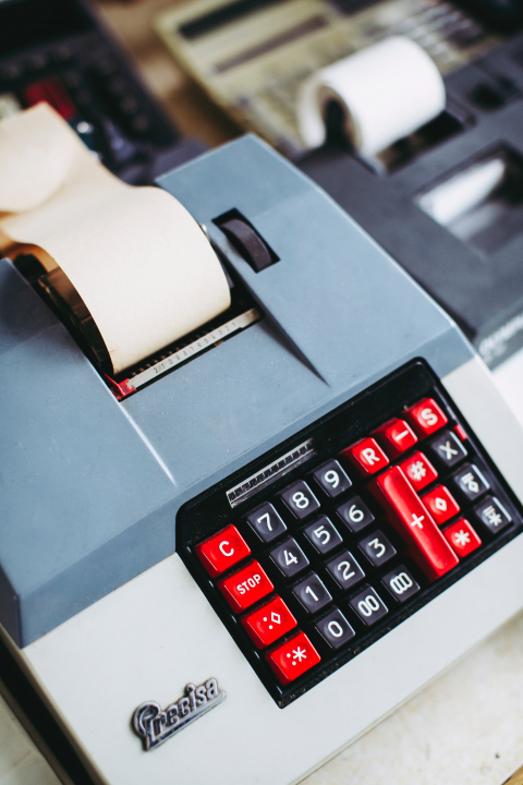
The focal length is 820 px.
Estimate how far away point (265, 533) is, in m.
0.298
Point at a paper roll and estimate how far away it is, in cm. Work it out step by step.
Location: (374, 95)
Endpoints: (298, 119), (440, 75)
Apparent span = √((440 - 298)² + (119 - 75)²) = 149 px
True span ≈ 7.3 cm
Depth = focal length × true span / apparent span = 820 × 7.3 / 149 = 40.2 cm
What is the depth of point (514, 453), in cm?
32.9
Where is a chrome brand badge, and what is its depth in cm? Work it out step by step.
Location: (175, 713)
Endpoints: (137, 733), (219, 689)
Apparent span = √((219 - 137)² + (733 - 689)²) = 93 px
True span ≈ 3.2 cm
Depth = focal length × true span / apparent span = 820 × 3.2 / 93 = 28.2 cm
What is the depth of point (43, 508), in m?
0.284
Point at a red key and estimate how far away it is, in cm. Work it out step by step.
Location: (414, 522)
Endpoints: (384, 472), (445, 572)
Apparent span = √((445 - 384)² + (572 - 472)²) = 117 px
True span ≈ 4.4 cm
Depth = focal length × true span / apparent span = 820 × 4.4 / 117 = 30.8 cm
